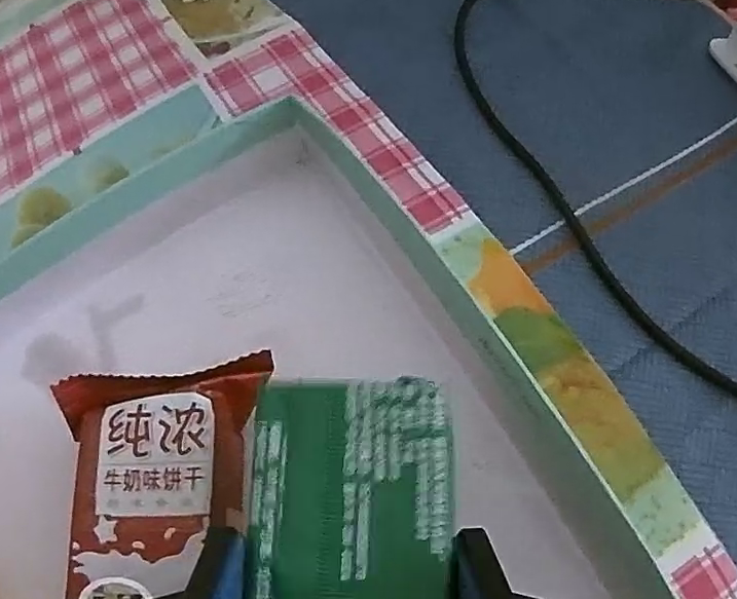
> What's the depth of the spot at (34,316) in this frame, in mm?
204
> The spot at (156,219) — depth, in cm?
20.6
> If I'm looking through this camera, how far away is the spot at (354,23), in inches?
10.3
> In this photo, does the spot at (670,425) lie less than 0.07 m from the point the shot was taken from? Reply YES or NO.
NO
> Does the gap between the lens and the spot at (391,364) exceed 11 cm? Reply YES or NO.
YES
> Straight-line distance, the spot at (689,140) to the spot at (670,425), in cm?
11.3
